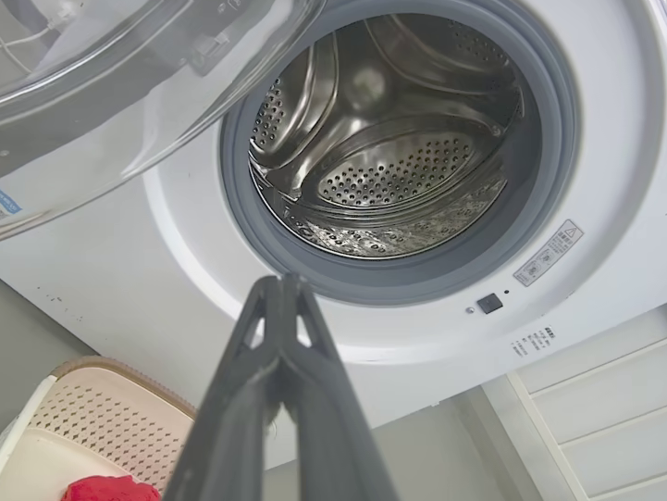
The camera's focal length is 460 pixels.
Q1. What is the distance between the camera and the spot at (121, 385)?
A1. From the viewpoint of this photo, the spot at (121, 385) is 48.7 cm away.

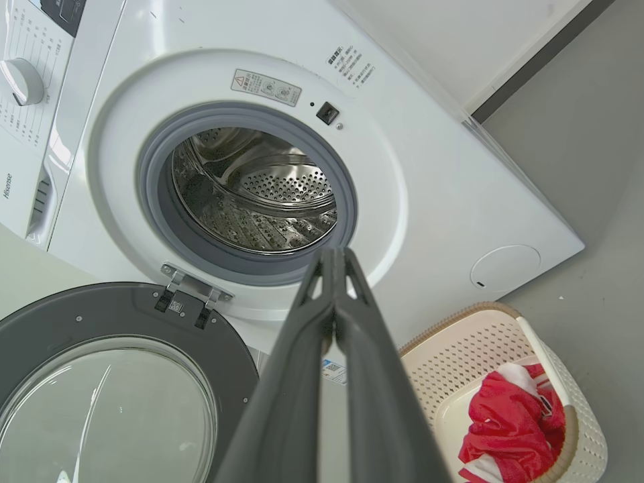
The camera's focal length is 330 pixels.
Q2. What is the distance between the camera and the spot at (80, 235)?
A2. From the viewpoint of this photo, the spot at (80, 235) is 55.9 cm away.

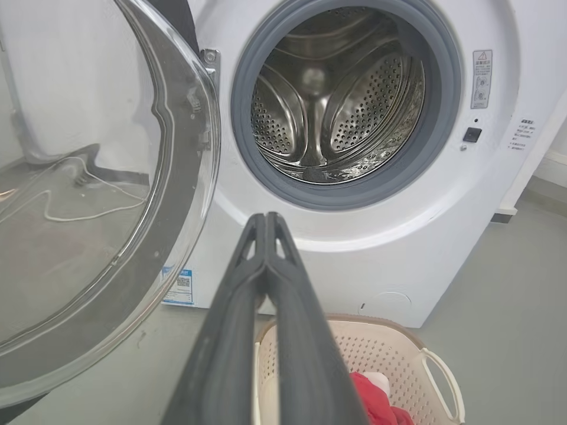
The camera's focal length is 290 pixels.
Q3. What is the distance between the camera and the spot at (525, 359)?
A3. From the viewpoint of this photo, the spot at (525, 359) is 69.5 cm away.

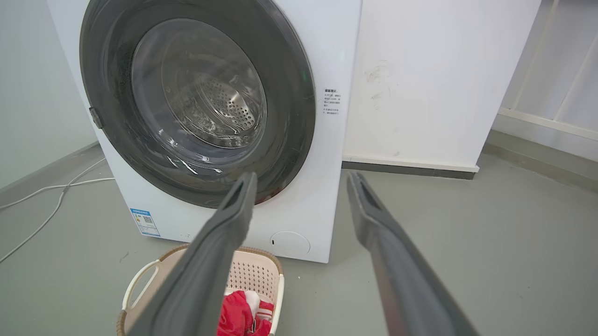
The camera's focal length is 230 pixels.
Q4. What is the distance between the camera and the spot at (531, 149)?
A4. From the viewpoint of this photo, the spot at (531, 149) is 126.5 cm away.

